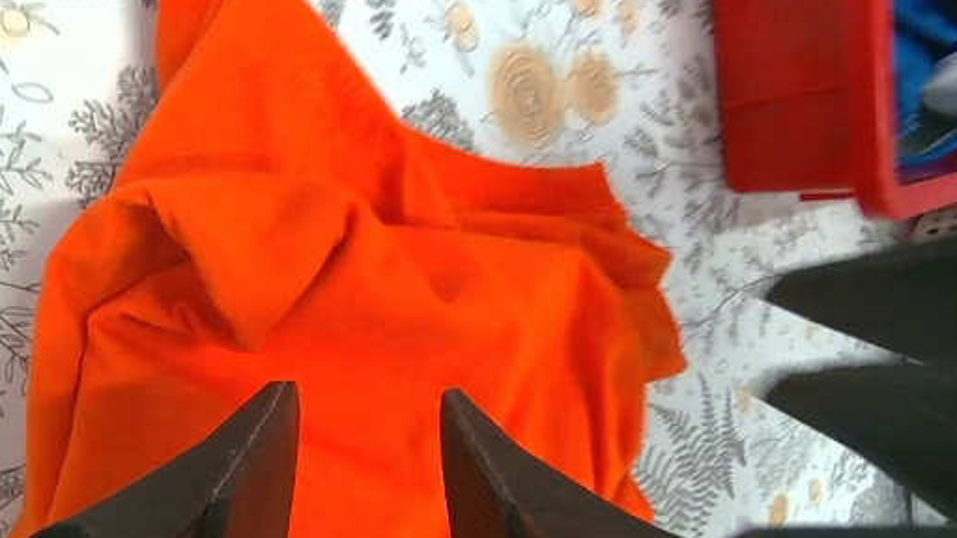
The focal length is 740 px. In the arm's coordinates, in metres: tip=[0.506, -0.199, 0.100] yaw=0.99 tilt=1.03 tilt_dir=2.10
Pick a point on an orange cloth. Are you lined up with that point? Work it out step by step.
Orange cloth: pixel (283, 232)
Going straight down, the gripper lands at: (203, 374)
Gap right in the image ≈ 0.000 m
Gap up in the image ≈ 0.037 m
Image right, in the arm's axes = (cos(yaw), sin(yaw)) = (cos(0.99), sin(0.99)) = (0.549, 0.836)
Image up, in the arm's axes = (-sin(yaw), cos(yaw)) = (-0.836, 0.549)
Move = gap right * image right + gap up * image up = 0.000 * (0.549, 0.836) + 0.037 * (-0.836, 0.549) = (-0.031, 0.020) m
New position = tip + move = (0.506, -0.199) + (-0.031, 0.020) = (0.475, -0.179) m
Distance to move = sqrt((-0.031)^2 + 0.020^2) = 0.037 m
Lined up (within 0.02 m)? 0.037 >= 0.02, so no
